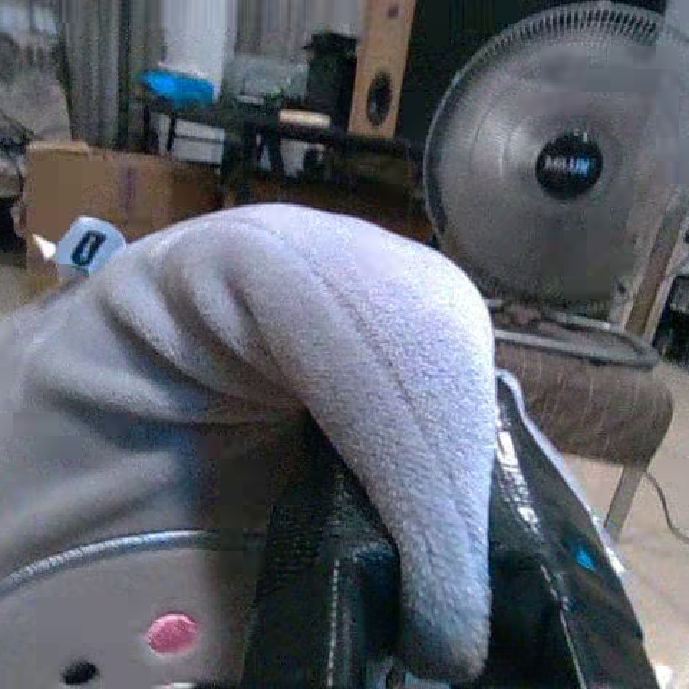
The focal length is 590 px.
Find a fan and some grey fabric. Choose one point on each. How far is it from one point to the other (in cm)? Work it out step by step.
Fan: pixel (573, 132), depth ≈ 88.3 cm
Grey fabric: pixel (135, 402), depth ≈ 9.0 cm
Offset across the image ≈ 48.2 cm
Depth offset = 88.3 - 9.0 = 79.3 cm
Distance = √(offset across the image² + depth offset²) = √(48.2² + 79.3²) = 92.8 cm
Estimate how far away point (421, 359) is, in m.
0.063
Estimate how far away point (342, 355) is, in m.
0.064
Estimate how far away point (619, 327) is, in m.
1.126
